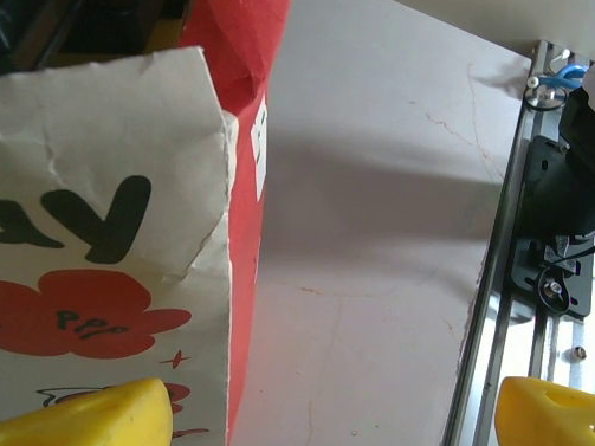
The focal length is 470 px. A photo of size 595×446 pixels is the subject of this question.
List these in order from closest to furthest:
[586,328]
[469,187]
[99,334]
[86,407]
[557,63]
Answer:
[86,407]
[99,334]
[586,328]
[469,187]
[557,63]

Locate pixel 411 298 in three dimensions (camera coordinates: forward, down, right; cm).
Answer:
(34.3, 5.7, 8.5)

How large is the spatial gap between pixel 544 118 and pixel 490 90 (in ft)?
0.221

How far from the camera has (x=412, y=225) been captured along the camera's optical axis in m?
0.383

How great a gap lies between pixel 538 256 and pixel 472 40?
318mm

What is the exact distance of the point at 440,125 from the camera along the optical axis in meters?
0.462

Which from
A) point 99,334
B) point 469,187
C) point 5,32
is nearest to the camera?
point 5,32

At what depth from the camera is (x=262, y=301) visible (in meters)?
0.324

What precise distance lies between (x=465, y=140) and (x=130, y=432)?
0.442m

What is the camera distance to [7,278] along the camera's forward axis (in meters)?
0.081

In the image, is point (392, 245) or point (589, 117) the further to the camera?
point (392, 245)

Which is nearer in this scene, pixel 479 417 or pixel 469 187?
pixel 479 417

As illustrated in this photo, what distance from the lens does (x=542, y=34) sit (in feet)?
1.955

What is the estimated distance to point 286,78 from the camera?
0.465 meters

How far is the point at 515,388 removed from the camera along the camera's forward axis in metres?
0.083

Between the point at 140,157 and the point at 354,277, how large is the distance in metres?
0.296

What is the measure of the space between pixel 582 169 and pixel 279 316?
250 mm

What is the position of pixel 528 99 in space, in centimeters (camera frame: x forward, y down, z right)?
(50.9, -13.9, 26.0)

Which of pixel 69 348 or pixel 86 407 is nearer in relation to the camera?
pixel 86 407

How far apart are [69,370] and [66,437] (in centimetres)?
5.6

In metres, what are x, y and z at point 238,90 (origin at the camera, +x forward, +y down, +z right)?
(0.069, -0.020, -0.009)

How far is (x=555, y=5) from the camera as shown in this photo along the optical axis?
1.855 ft

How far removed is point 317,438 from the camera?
0.278 m
